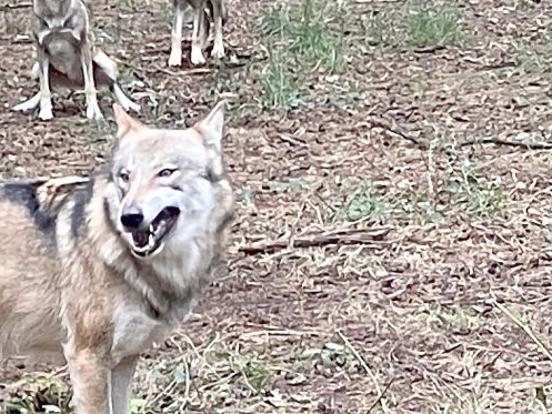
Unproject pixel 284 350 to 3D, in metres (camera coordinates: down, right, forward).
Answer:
(0.59, 0.04, 12.24)

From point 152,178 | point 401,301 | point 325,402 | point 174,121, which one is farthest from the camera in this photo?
point 174,121

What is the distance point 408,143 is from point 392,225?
10.1 feet

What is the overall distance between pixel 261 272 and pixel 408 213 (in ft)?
5.09

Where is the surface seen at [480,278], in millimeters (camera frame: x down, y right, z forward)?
(330, 948, 13703)

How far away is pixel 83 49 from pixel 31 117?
29.0 inches

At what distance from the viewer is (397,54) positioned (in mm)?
22767

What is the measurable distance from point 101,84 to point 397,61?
8.65 ft

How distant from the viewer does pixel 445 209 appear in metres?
15.6

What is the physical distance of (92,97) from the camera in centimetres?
2032

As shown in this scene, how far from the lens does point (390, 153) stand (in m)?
17.8

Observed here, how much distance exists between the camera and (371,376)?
430 inches

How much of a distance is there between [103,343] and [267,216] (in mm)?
6559

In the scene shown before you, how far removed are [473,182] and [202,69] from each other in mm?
6568

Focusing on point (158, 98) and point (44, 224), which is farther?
point (158, 98)

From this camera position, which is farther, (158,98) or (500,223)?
(158,98)

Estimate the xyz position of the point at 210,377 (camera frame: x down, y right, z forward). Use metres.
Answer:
(0.67, -0.26, 11.56)

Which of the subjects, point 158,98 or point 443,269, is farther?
point 158,98

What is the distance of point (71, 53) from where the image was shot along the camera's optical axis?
20.7 meters

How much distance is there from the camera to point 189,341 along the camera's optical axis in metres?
12.3

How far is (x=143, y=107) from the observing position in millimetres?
20715

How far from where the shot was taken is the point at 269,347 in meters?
12.3

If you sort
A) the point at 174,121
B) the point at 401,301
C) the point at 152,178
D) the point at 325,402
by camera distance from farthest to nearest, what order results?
the point at 174,121 > the point at 401,301 > the point at 325,402 > the point at 152,178
